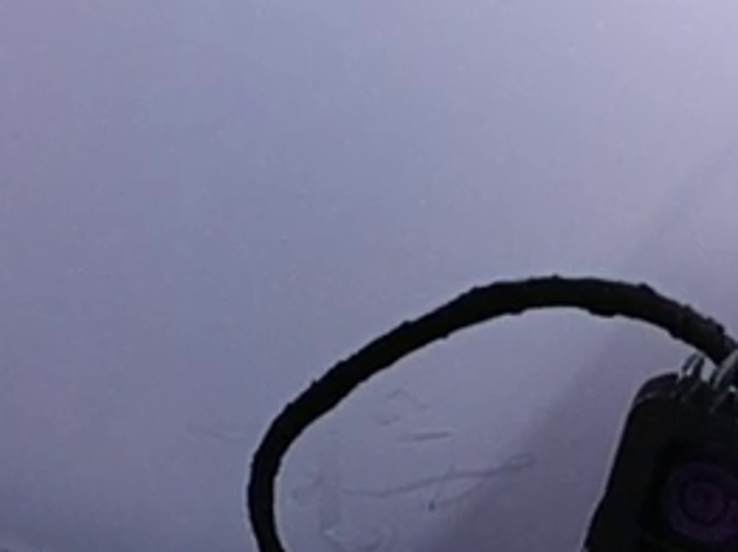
20cm — is the surface at <530, 150> closer than that to the camera? -> Nope
Tell me how far into the scene the surface at <542, 192> sits, measured from the camera. Report lengths in cm. -> Around 61.4cm
Give me the range from the camera to the surface at <325, 528>. Report lengths in cm. -> Around 72.2cm
